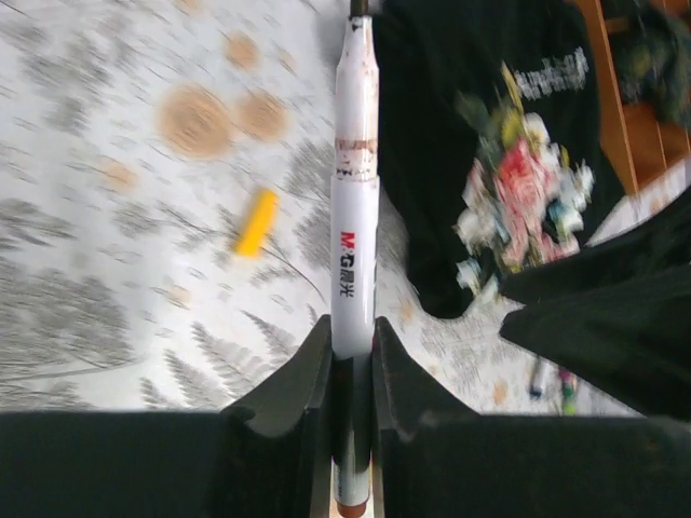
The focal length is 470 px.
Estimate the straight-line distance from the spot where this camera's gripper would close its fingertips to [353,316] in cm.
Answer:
4.7

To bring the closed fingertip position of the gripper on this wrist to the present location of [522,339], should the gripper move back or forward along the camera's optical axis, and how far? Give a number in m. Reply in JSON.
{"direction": "forward", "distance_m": 0.052}

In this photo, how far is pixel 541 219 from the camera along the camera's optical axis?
41.8 cm

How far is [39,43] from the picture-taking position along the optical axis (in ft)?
0.715

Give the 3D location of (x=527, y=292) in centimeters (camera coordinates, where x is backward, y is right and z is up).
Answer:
(-24.5, 9.7, -1.8)

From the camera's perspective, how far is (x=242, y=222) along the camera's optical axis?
0.892 feet

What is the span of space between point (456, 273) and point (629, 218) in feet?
1.226

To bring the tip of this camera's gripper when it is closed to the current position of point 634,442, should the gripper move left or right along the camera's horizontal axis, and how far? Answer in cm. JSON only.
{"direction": "right", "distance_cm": 1.8}

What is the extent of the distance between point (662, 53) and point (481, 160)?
0.810 ft

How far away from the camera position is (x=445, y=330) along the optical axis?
367mm

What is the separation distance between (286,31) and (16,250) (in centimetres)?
19.5

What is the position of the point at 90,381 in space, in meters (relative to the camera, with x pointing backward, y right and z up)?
(-0.225, -0.122, -0.059)

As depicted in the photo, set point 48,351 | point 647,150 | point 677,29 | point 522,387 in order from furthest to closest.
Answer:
point 647,150 > point 677,29 > point 522,387 > point 48,351

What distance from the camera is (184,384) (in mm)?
250

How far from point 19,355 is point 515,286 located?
0.241m

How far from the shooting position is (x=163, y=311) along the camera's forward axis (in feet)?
0.805

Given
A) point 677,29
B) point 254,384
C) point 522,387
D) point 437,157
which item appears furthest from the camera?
point 677,29

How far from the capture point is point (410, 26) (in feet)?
0.948

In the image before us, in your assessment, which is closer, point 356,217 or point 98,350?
point 356,217

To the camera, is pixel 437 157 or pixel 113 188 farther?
pixel 437 157

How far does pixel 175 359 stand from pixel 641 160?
1.731ft

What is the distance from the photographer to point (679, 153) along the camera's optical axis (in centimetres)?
55.3

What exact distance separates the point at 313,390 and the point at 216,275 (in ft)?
0.620

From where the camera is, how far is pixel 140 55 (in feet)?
0.797

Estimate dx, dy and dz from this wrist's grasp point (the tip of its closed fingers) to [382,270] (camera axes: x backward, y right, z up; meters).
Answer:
(-0.182, 0.024, 0.013)

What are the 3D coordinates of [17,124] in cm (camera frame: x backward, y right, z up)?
(-21.2, -14.7, 6.0)

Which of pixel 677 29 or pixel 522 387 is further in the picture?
pixel 677 29
